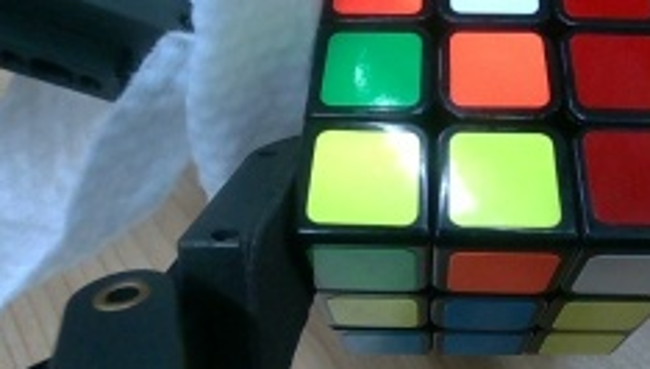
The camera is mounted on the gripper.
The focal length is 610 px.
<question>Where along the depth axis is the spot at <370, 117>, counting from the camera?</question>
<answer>approximately 3.0 in</answer>
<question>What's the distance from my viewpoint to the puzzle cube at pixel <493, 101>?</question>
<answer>approximately 2.9 in</answer>
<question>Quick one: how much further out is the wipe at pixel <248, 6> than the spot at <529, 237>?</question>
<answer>approximately 0.9 in</answer>
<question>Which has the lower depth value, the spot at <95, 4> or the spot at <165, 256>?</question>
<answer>the spot at <95, 4></answer>
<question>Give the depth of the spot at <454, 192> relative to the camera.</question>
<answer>approximately 2.7 in</answer>
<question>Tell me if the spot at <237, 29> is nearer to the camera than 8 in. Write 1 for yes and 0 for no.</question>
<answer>1</answer>
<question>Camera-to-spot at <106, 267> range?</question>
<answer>approximately 7.8 in</answer>
